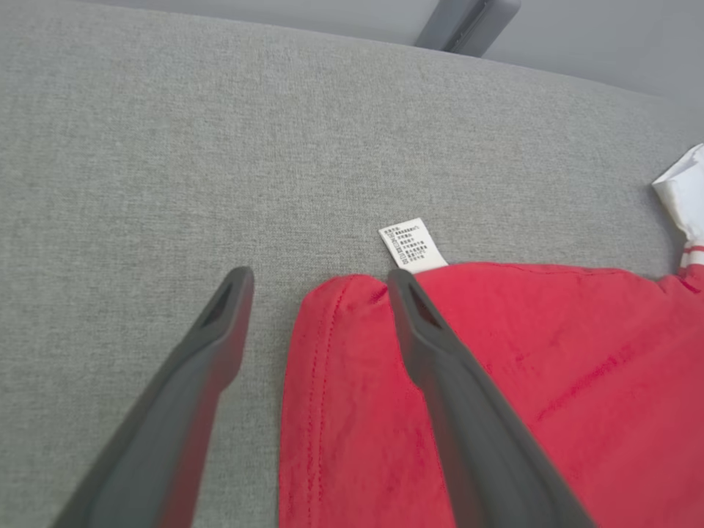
Is the surface at (x=162, y=247) nearer than 9.4in to the camera or not? Answer yes or no. Yes.
Is the surface at (x=88, y=331) nearer than 2.3in to the camera or not? Answer yes or no. No.
Is the surface at (x=519, y=397) nearer than 20in to the camera or not? Answer yes or no. Yes.
Is the surface at (x=83, y=452) nearer than 12in to the camera or not? Answer yes or no. Yes.
Is the surface at (x=199, y=361) nearer than 2in to the camera or not? Answer yes or no. No.
Is the surface at (x=603, y=223) nearer than 4in to the camera or not? Answer yes or no. No.
Depth of the surface at (x=26, y=106) from the viewer, in inches? Just the number. 6.3
Tell me the distance between the surface at (x=199, y=361) and the surface at (x=88, y=331). Give it in inches. Just the number. 4.1
